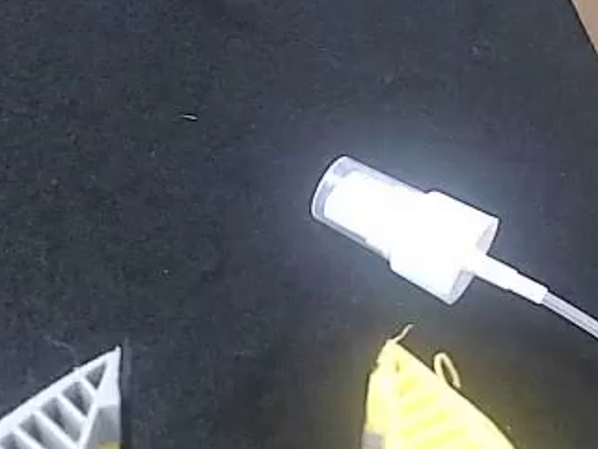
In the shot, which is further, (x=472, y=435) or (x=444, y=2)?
(x=444, y=2)

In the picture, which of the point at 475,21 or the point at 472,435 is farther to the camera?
the point at 475,21

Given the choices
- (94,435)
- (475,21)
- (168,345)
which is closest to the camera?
(94,435)

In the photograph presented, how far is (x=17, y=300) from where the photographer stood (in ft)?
0.66

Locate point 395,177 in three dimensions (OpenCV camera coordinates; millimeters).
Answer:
(27, -13, 238)

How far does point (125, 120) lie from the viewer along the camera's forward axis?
0.24 m

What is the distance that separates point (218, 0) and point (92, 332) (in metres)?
0.12

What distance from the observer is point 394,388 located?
0.404 feet

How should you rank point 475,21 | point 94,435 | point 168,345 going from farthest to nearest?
point 475,21
point 168,345
point 94,435

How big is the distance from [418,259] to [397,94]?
0.06m

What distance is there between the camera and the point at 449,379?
0.675 ft

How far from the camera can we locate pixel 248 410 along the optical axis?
19.5 cm

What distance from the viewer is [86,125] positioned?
234 mm

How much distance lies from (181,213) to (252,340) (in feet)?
0.13

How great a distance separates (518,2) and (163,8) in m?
0.11

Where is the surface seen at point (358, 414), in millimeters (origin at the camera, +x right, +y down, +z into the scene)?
(14, 44, 197)

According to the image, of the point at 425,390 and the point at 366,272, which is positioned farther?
the point at 366,272

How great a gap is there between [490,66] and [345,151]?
0.06 m

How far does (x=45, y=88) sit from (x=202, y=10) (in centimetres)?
5.7

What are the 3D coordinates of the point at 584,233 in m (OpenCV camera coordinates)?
(0.076, 0.003, 0.234)

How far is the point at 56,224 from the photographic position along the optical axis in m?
0.21

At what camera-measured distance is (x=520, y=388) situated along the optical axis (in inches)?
8.13

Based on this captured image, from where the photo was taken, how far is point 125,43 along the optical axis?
0.25m
